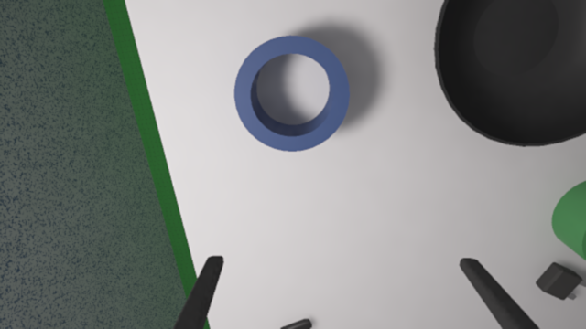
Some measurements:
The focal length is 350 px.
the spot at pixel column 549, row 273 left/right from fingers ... Right: 29cm
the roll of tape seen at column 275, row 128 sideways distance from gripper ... Left: 4cm
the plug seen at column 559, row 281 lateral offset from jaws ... Right: 30cm
